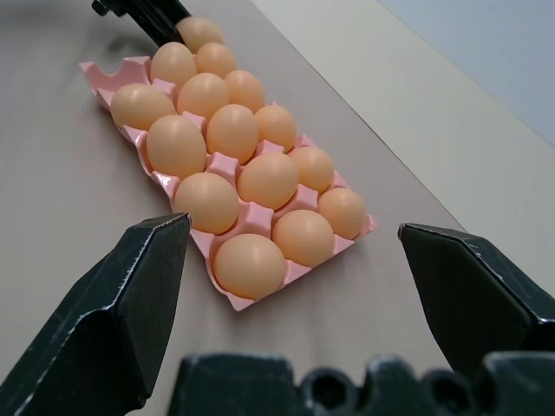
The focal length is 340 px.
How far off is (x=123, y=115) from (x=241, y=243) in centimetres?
12.8

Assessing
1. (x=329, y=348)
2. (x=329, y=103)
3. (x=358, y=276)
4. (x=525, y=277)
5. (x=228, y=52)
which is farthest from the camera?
(x=329, y=103)

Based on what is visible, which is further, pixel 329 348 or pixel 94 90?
pixel 94 90

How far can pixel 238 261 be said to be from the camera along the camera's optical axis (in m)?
0.196

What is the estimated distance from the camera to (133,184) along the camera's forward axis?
253 mm

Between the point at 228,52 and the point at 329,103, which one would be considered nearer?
the point at 228,52

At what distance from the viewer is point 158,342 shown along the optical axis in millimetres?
73

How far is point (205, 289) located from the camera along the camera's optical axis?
0.219 metres

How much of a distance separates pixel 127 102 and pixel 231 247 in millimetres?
130

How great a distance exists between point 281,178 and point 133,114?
113 millimetres

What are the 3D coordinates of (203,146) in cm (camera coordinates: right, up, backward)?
(-5.0, 4.3, -24.5)

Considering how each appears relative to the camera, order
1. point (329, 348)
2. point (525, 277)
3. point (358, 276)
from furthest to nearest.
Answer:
1. point (358, 276)
2. point (329, 348)
3. point (525, 277)

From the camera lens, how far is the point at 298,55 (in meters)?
0.474

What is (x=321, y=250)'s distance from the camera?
22.5cm

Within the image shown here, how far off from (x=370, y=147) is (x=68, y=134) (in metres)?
0.297

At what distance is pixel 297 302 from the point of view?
23.4 cm

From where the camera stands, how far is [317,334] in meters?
0.222

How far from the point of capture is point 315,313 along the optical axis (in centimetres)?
23.2

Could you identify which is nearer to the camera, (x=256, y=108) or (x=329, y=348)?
(x=329, y=348)

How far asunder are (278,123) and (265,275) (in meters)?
0.139

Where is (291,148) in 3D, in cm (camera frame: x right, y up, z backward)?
(1.6, 5.1, -29.8)

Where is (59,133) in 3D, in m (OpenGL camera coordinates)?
(-0.162, 0.056, -0.257)
